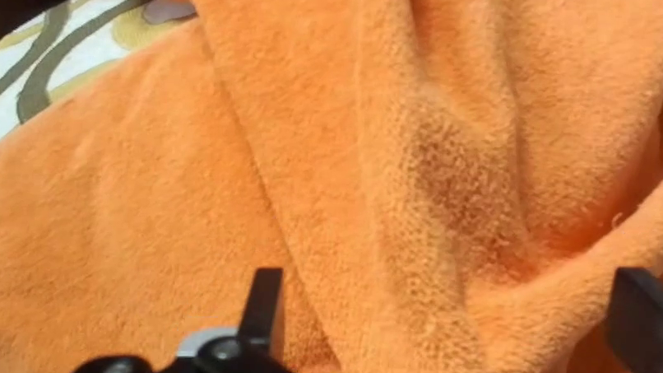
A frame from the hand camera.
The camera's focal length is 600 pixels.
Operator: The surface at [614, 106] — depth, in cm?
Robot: 24.2
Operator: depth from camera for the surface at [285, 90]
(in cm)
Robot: 24.6
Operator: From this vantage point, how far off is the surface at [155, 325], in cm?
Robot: 25.6
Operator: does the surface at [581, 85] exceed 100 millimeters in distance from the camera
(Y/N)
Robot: Y
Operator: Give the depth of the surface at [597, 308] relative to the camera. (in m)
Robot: 0.204
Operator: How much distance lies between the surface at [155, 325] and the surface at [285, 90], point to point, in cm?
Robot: 11.4
